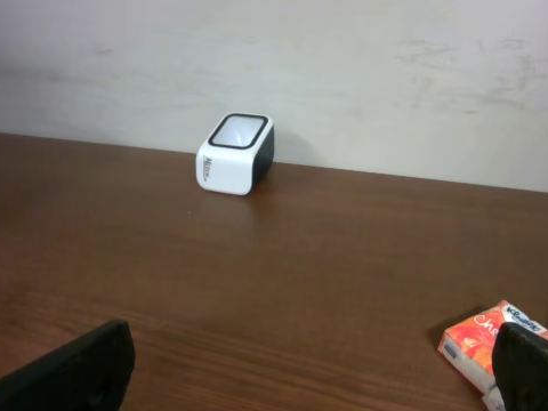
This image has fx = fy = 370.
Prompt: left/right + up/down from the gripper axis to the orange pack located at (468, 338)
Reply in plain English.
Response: Aligning the claw with the orange pack located at (468, 338) in the tool frame takes 11.9cm to the right and 14.0cm down.

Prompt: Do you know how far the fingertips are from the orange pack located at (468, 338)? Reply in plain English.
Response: Straight-line range from the fingertips to the orange pack located at (468, 338): 23.3cm.

